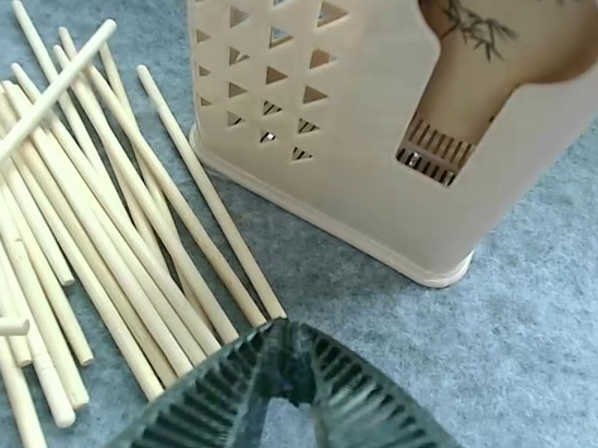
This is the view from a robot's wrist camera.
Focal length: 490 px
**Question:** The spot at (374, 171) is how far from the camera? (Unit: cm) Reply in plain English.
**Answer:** The depth of the spot at (374, 171) is 18.4 centimeters.

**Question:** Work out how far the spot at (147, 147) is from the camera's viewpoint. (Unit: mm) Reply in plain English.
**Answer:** From the viewpoint of this photo, the spot at (147, 147) is 223 millimeters away.

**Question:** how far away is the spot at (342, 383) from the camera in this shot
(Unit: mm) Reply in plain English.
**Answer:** From the viewpoint of this photo, the spot at (342, 383) is 99 millimeters away.

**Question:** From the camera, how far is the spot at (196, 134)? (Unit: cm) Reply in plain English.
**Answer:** The camera is separated from the spot at (196, 134) by 23.0 centimeters.

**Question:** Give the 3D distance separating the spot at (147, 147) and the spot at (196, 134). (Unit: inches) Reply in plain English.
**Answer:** The distance separating the spot at (147, 147) and the spot at (196, 134) is roughly 0.9 inches.

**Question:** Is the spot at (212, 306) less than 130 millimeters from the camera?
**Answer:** No

